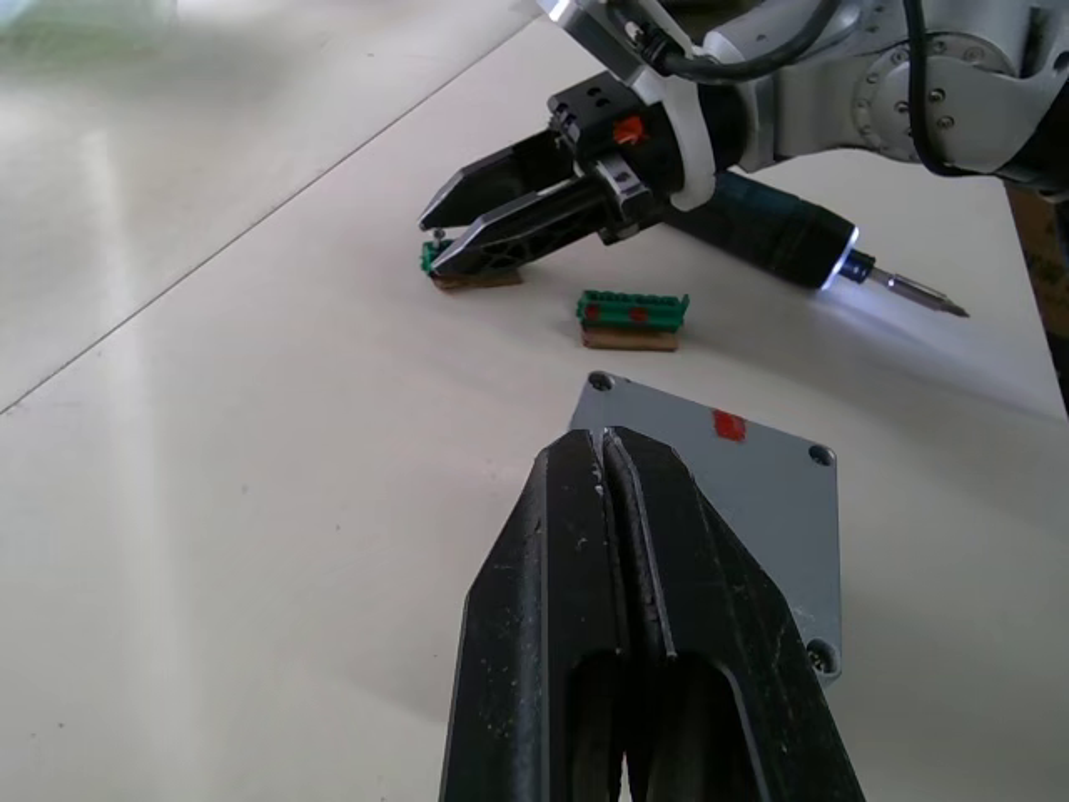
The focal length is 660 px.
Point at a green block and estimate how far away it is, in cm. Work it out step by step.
Position in the image: (603, 309)
Edges: (577, 308), (683, 314)
Apparent size = sqrt((683 - 577)**2 + (314 - 308)**2) = 106 px
Physical size ~ 4.8 cm
Depth = focal length * physical size / apparent size = 660 * 4.8 / 106 = 29.9 cm
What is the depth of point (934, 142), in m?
0.241
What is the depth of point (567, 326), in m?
0.295
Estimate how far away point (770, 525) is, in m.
0.171
